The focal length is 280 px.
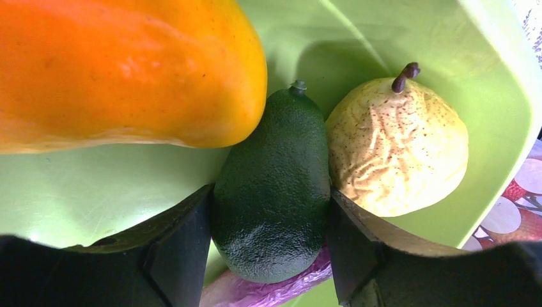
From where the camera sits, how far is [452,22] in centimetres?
7.2

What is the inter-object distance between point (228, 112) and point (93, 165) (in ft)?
0.25

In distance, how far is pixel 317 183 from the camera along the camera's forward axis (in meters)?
0.12

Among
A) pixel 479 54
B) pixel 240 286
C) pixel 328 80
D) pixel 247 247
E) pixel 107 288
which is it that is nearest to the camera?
pixel 107 288

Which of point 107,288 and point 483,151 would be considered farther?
point 483,151

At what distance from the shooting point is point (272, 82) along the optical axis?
0.442 ft

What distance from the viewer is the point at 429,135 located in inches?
4.32

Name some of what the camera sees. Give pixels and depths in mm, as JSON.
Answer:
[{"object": "dark green avocado", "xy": [271, 185], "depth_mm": 110}]

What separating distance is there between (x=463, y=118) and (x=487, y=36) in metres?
0.08

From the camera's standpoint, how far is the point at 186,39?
0.06 meters

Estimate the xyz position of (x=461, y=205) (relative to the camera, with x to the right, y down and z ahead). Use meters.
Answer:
(0.111, 0.029, 0.159)

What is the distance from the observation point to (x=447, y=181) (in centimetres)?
11.8

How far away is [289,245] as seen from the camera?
112 mm

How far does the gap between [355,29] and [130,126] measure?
0.282ft

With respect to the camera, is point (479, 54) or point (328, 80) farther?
point (328, 80)

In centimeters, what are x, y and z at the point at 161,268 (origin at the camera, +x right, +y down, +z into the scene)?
(-3.1, 3.2, 7.7)

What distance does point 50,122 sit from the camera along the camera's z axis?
0.201ft

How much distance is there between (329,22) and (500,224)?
216 mm
